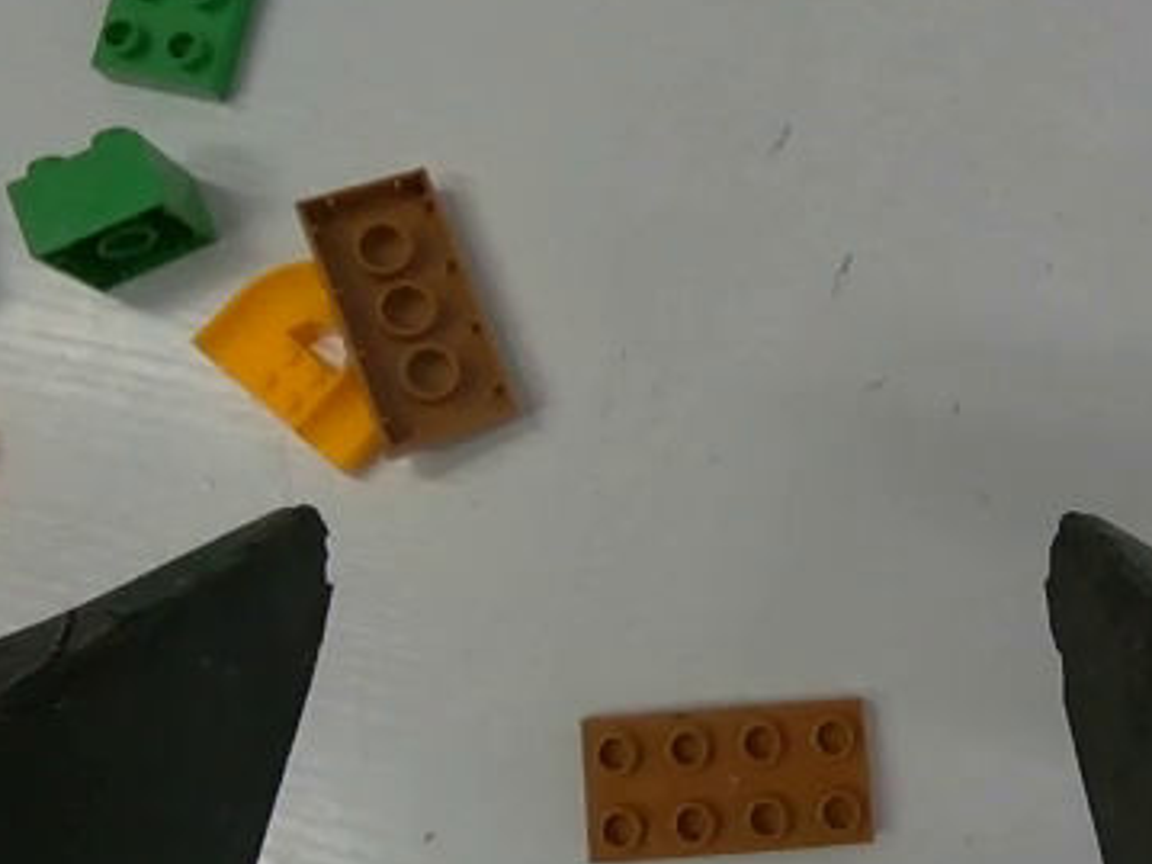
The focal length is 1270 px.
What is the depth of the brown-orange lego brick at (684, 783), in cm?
28.3
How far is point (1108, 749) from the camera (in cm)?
12.6
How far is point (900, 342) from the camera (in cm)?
30.3
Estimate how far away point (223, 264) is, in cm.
30.7
